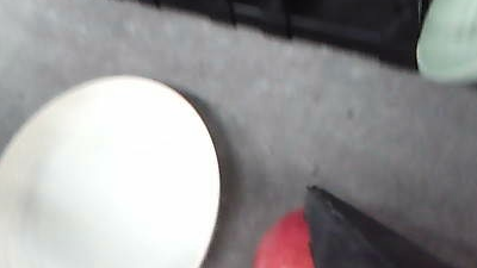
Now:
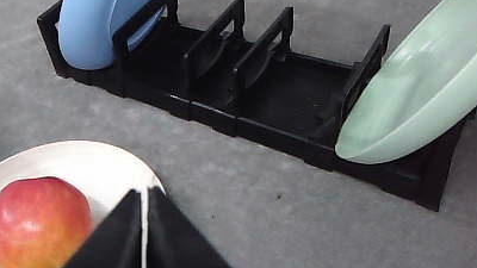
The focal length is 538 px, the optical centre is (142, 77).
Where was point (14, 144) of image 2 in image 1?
[55, 85]
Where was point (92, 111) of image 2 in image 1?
[127, 31]
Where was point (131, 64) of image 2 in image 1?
out of view
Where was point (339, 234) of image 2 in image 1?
[428, 157]
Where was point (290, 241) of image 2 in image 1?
[366, 172]
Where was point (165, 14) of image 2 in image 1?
out of view
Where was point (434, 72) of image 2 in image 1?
out of view
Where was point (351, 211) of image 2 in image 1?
[444, 125]
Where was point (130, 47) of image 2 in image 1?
out of view
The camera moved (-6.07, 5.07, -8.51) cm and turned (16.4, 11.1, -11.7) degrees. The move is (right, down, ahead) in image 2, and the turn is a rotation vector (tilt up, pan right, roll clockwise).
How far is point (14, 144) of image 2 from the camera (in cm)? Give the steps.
In image 1: (55, 85)
Lens distortion: small
Without the rotation = (55, 85) rotated by (-16.4, -11.1, 11.7) degrees = (-80, 217)
Parallax in x = -80 - 14 = -94 px
Pixels from centre = -80 - 142 = -222 px
Depth = (focal length * move right - pixels from centre * move ahead) / parallax = (538 * (-6.07) - (-222) * (-8.51)) / (-94) = (-3265.66 - 1889.22) / (-94) = -5154.88 / (-94) = 54.8 cm
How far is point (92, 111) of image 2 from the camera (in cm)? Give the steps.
In image 1: (127, 31)
Lens distortion: small
Without the rotation = (127, 31) rotated by (-16.4, -11.1, 11.7) degrees = (14, 173)
Parallax in x = 14 - 92 = -78 px
Pixels from centre = 14 - 142 = -128 px
Depth = (focal length * move right - pixels from centre * move ahead) / parallax = (538 * (-6.07) - (-128) * (-8.51)) / (-78) = (-3265.66 - 1089.28) / (-78) = -4354.94 / (-78) = 55.8 cm
